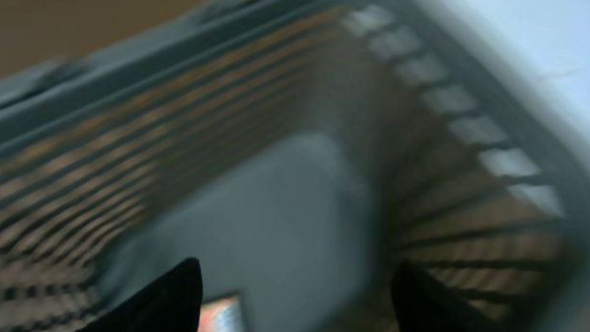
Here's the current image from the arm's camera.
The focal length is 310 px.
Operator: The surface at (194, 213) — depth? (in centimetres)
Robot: 40.4 cm
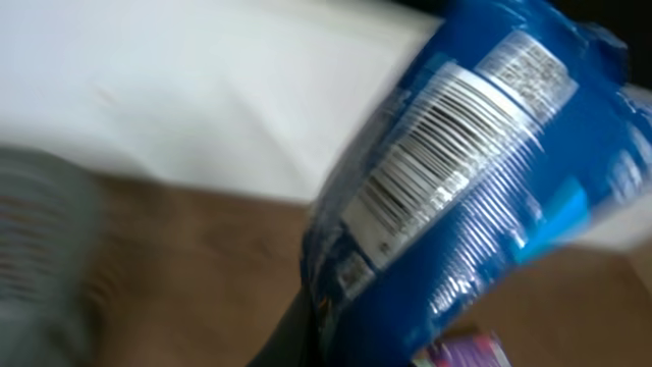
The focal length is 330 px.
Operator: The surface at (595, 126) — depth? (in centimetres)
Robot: 7.3 cm
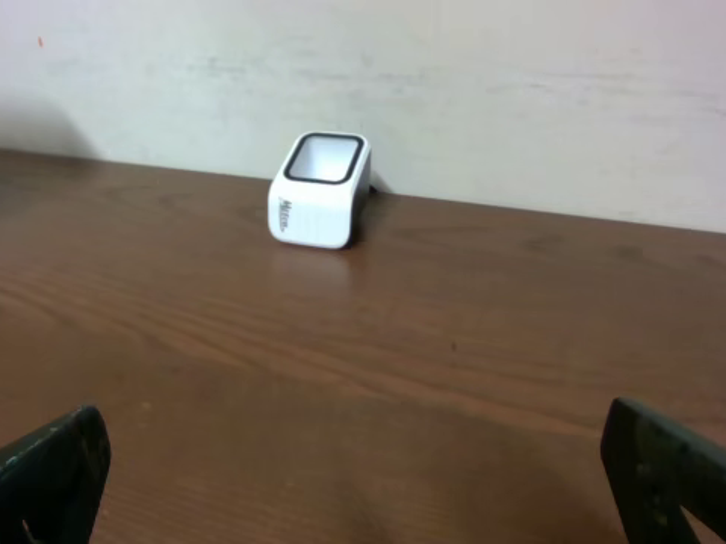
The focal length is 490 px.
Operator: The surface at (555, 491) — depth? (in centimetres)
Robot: 27.0 cm
